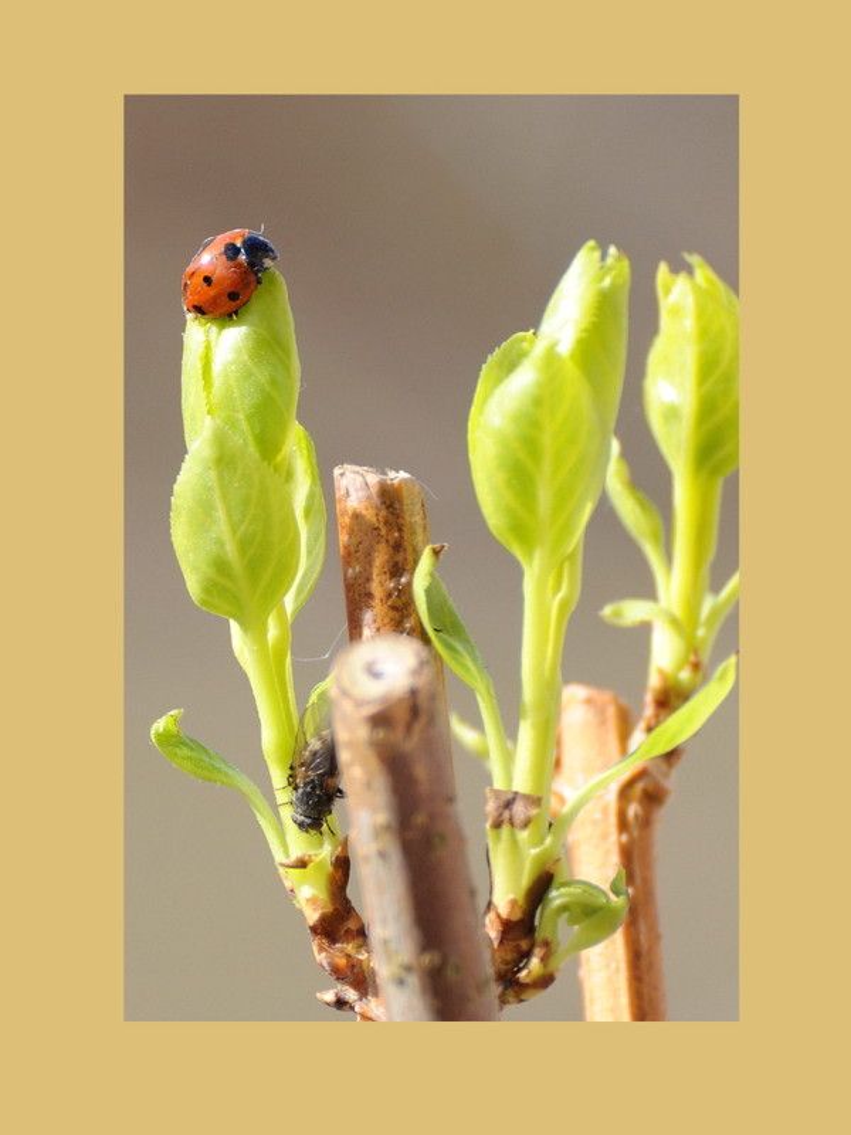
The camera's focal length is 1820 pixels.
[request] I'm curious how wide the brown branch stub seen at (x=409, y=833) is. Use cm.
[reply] Roughly 0.6 centimetres.
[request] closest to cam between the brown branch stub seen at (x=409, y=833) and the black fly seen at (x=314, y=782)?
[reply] The brown branch stub.
